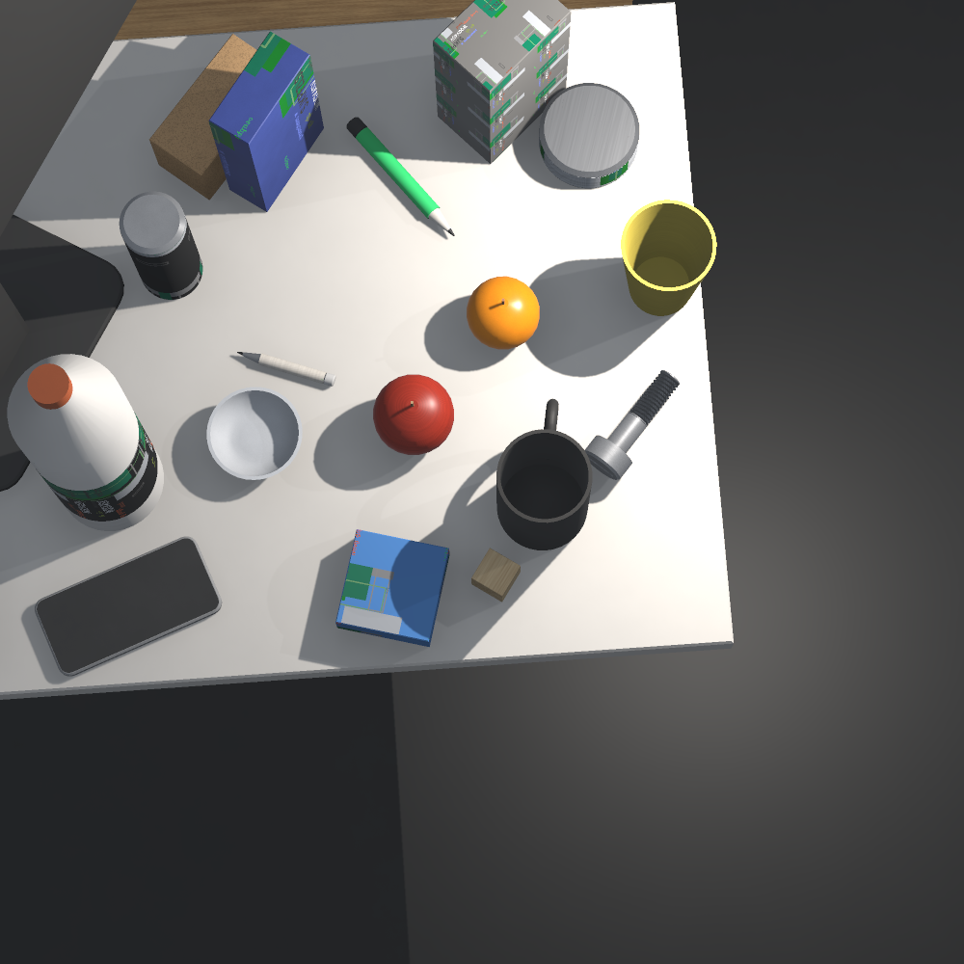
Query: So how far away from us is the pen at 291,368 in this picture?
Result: 219 cm
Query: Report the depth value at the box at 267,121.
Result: 208 cm
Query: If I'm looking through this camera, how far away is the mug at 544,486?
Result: 217 cm
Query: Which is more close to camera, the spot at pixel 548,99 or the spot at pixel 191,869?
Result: The spot at pixel 548,99
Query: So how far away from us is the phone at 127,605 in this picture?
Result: 215 cm
